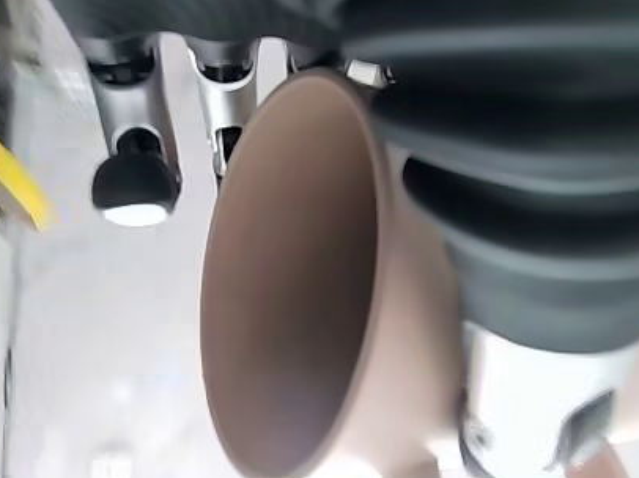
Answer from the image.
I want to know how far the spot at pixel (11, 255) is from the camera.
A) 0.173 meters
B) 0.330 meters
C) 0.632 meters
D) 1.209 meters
C)

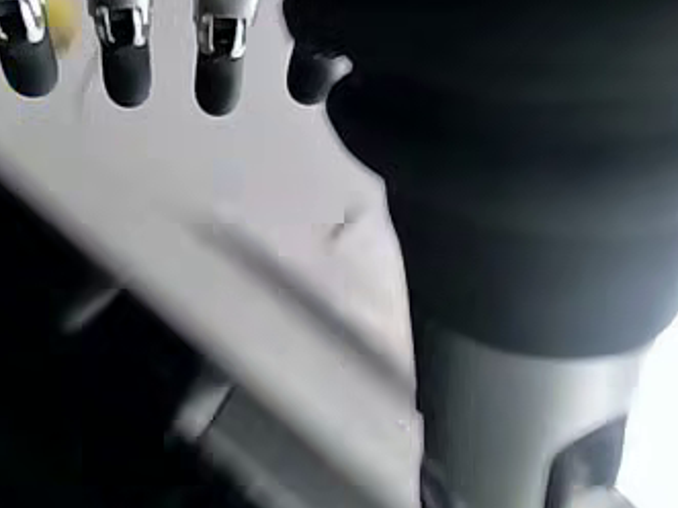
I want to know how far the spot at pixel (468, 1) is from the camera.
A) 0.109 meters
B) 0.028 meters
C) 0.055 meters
C)

